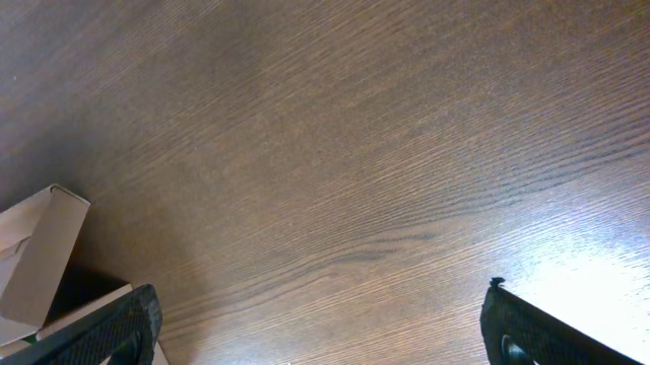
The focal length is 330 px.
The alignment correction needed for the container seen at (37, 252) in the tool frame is 0.257 m left and 0.109 m down.
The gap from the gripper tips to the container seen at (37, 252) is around 0.325 m.
